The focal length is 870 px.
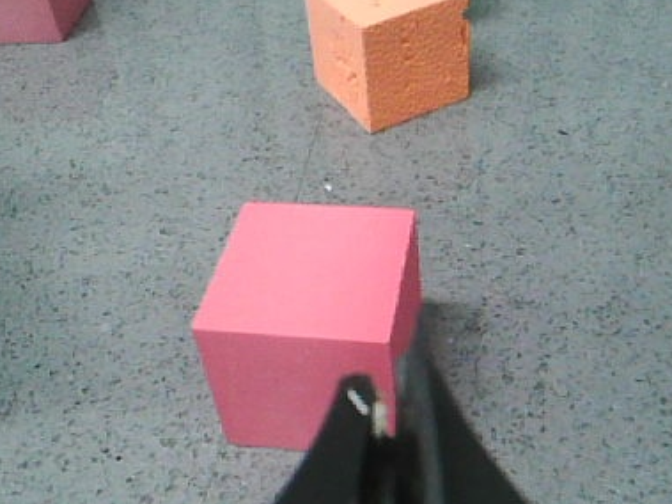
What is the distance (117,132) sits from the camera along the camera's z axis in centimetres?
46.2

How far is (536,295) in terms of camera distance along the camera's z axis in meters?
0.345

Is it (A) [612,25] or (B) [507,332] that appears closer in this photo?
(B) [507,332]

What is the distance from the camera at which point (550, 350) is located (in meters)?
0.324

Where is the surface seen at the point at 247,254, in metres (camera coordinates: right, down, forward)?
(-0.029, 0.001, 0.291)

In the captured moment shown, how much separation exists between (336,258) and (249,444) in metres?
0.074

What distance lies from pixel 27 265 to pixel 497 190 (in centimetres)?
21.1

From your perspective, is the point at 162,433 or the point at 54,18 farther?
the point at 54,18

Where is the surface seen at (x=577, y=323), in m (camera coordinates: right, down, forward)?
(0.092, 0.027, 0.332)

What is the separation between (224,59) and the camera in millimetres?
508

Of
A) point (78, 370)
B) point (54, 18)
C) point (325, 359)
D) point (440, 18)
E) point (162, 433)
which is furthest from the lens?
point (54, 18)

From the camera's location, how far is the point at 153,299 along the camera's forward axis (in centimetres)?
36.7

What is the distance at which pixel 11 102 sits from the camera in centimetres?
49.5

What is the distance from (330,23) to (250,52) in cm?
9.5

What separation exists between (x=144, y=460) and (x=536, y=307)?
6.11 inches

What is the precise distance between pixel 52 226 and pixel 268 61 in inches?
6.39

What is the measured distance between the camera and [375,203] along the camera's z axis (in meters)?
0.398

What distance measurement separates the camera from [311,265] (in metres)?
0.285

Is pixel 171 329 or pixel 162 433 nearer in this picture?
pixel 162 433

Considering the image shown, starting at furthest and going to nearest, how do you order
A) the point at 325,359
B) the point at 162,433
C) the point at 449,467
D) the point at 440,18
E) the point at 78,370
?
the point at 440,18, the point at 78,370, the point at 162,433, the point at 325,359, the point at 449,467

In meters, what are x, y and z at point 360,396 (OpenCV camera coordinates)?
(0.003, 0.017, 0.105)

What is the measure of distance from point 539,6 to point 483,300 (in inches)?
9.82

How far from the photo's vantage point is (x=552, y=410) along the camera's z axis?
0.305m
